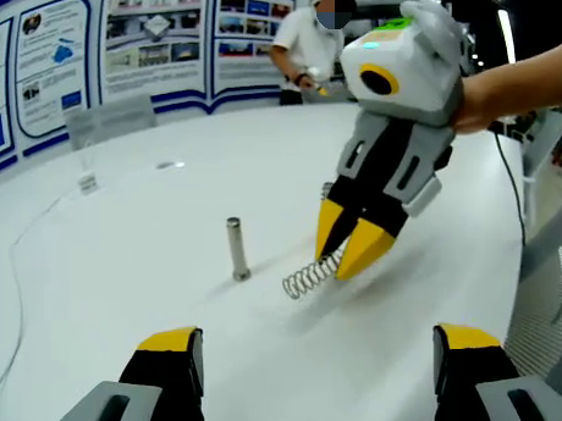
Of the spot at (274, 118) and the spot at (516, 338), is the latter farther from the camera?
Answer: No
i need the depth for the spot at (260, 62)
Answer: ~2.31 metres
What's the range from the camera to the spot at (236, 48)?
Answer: ~2.08 metres
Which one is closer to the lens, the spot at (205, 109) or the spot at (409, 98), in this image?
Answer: The spot at (409, 98)
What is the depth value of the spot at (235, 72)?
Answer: ~2.20 metres
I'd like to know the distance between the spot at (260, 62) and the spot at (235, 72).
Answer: ~0.31 metres
